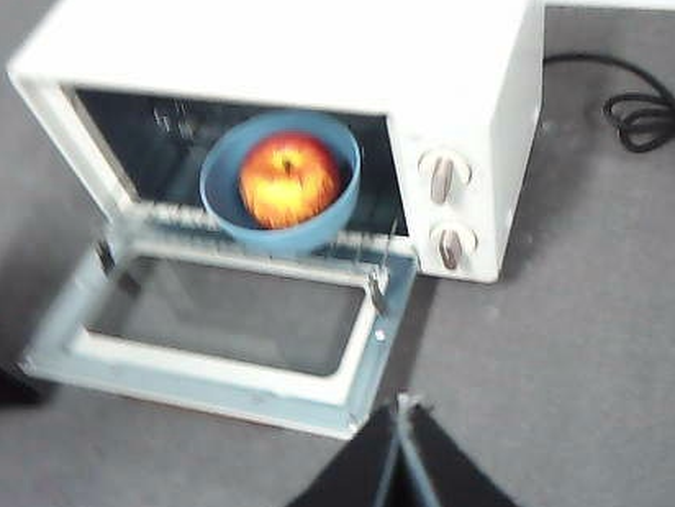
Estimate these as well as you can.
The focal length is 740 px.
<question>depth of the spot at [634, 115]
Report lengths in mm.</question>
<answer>685 mm</answer>
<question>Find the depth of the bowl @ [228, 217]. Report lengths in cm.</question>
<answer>55.4 cm</answer>
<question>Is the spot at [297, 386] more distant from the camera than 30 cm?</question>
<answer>Yes</answer>
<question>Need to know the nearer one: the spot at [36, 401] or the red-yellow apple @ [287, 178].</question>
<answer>The red-yellow apple @ [287, 178]</answer>
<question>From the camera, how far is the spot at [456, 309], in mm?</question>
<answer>617 mm</answer>
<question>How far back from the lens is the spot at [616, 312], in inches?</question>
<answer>23.0 in</answer>
